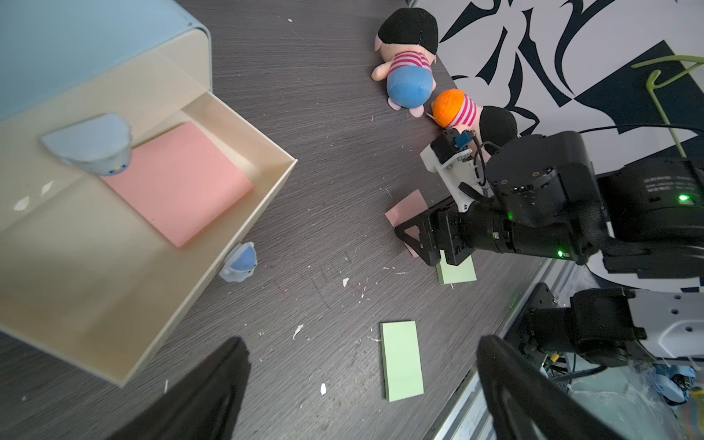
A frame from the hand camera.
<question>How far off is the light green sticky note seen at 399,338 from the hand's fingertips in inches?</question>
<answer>roughly 9.7in</answer>
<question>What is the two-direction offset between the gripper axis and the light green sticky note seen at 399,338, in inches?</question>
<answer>right: 2.1in; down: 7.4in</answer>
